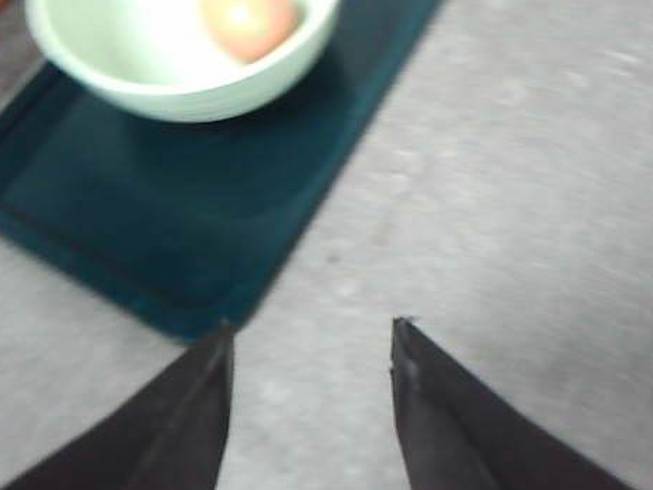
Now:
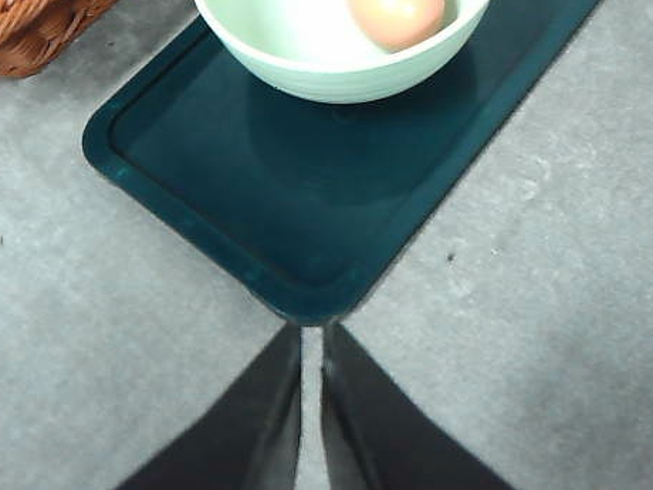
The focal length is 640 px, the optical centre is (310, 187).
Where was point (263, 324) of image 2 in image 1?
[155, 353]
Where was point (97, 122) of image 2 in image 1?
out of view
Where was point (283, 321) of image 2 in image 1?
[175, 348]
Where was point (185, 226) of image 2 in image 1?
[64, 265]
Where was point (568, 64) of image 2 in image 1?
[424, 59]
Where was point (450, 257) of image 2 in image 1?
[333, 259]
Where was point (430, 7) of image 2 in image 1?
[280, 17]
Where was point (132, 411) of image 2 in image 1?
[28, 463]
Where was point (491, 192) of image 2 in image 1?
[365, 190]
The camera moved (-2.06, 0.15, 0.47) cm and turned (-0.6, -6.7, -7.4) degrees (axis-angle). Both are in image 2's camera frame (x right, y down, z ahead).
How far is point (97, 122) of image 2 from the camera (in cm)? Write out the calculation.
Same point in image 1: out of view, so can't triangulate
Depth by eye ≈ 31.6 cm
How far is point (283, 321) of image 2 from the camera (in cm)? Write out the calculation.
Same point in image 1: (175, 348)
Lens distortion: small
Without the rotation = (175, 348) rotated by (0.6, 6.7, 7.4) degrees = (233, 324)
Parallax in x = 233 − 283 = -50 px
Pixels from centre = 233 − 310 = -77 px
Depth = (focal length × move right − pixels from centre × move ahead) / parallax = (640 × (-2.06) − (-77) × 0.47) / (-50) = (-1318.4 − (-36.19)) / (-50) = -1282.21 / (-50) = 25.6 cm
